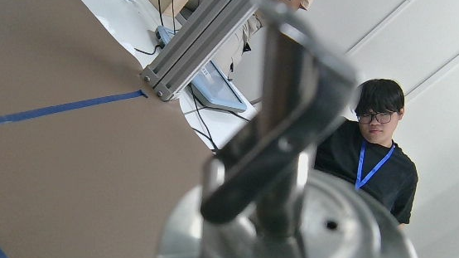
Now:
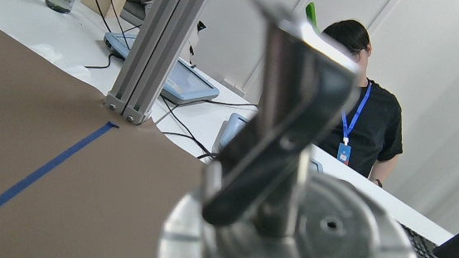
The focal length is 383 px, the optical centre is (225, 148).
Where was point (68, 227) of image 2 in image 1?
[78, 157]
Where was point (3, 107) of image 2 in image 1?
[54, 46]
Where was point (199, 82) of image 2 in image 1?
[230, 94]
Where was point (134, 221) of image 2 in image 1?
[137, 176]
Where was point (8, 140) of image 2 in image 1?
[50, 72]
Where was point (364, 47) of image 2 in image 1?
[397, 111]
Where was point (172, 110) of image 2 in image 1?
[199, 110]
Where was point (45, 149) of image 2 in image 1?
[78, 91]
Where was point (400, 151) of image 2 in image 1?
[407, 221]
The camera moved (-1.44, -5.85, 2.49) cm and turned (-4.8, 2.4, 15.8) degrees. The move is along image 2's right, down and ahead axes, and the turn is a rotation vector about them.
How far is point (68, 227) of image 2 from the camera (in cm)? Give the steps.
Match in image 1: (78, 157)
Lens distortion: small
Without the rotation = (78, 157) rotated by (4.8, -2.4, -15.8) degrees = (64, 168)
Shift in y = 168 − 227 = -59 px
Pixels from centre = 168 − 148 = 20 px
Depth = (focal length × move down − pixels from centre × move ahead) / shift = (383 × (-5.85) − 20 × 2.49) / (-59) = (-2240.55 − 49.8) / (-59) = -2290.35 / (-59) = 38.8 cm
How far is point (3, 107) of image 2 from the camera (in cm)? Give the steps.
Match in image 1: (54, 46)
Lens distortion: small
Without the rotation = (54, 46) rotated by (4.8, -2.4, -15.8) degrees = (4, 64)
Shift in y = 64 − 107 = -43 px
Pixels from centre = 64 − 148 = -84 px
Depth = (focal length × move down − pixels from centre × move ahead) / shift = (383 × (-5.85) − (-84) × 2.49) / (-43) = (-2240.55 − (-209.16)) / (-43) = -2031.39 / (-43) = 47.2 cm
